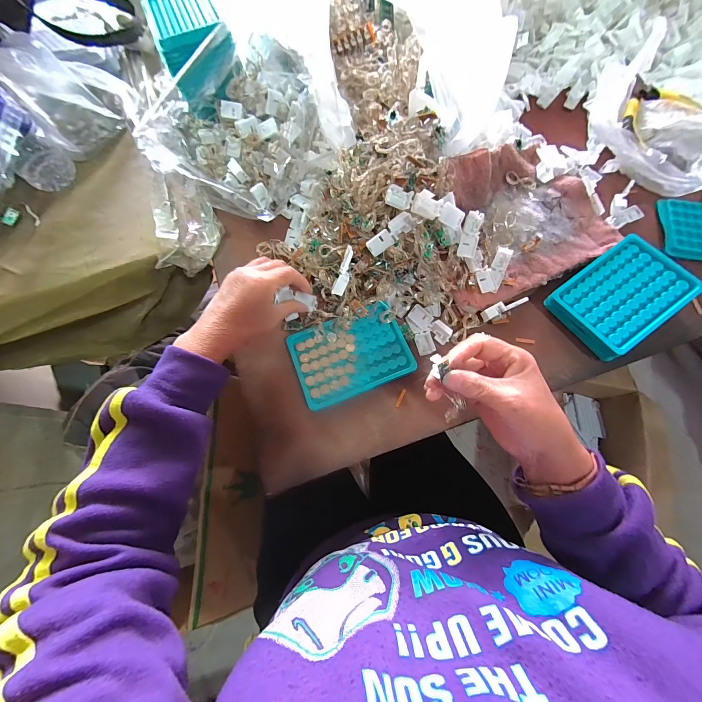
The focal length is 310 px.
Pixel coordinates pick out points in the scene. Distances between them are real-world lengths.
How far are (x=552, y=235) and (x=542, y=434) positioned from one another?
294 millimetres

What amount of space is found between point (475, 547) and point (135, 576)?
0.256 m

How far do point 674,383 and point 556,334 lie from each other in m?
1.083

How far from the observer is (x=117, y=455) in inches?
9.61

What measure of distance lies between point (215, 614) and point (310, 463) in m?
0.393

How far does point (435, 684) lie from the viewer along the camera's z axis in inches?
6.45

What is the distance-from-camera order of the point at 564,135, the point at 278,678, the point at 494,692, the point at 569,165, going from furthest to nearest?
the point at 564,135 > the point at 569,165 > the point at 278,678 > the point at 494,692

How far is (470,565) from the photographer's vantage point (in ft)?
0.804

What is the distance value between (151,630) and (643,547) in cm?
35.8

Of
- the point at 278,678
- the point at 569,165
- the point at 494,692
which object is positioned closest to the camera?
the point at 494,692

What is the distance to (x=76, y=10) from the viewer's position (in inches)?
23.67

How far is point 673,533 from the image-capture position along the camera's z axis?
934 mm

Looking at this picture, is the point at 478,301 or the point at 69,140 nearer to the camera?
the point at 478,301

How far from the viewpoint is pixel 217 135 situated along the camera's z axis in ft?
1.387

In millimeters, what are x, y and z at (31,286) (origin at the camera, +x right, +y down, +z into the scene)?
(-407, -82, 391)

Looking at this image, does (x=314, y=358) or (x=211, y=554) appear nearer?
(x=314, y=358)

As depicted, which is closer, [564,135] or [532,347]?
[532,347]

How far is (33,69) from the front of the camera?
1.365 feet

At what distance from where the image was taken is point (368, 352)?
363mm

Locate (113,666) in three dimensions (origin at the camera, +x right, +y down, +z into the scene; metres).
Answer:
(-0.125, 0.167, 0.163)

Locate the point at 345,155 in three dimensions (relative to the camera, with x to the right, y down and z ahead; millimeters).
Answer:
(-6, -206, 325)

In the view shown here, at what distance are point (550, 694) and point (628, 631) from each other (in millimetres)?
62

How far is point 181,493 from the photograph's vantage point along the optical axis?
0.852ft
